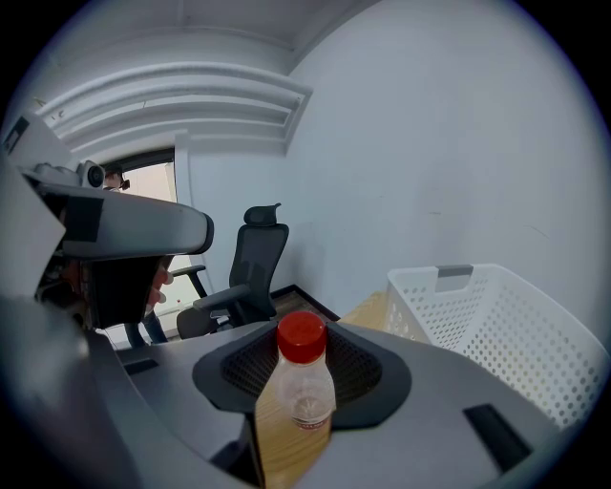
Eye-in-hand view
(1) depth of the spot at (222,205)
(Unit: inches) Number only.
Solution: 45.3
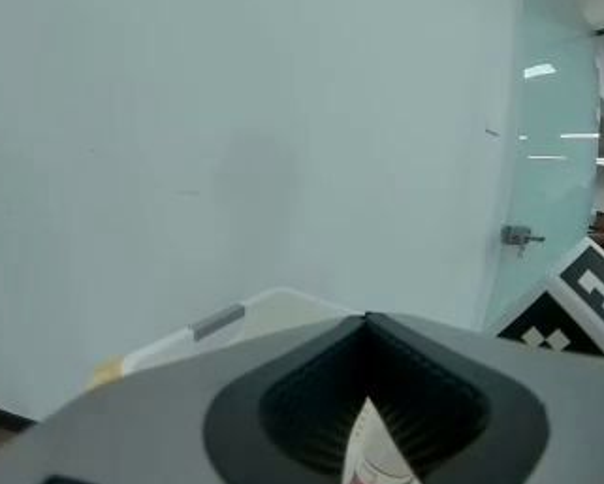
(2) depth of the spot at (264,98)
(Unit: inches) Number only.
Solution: 28.5
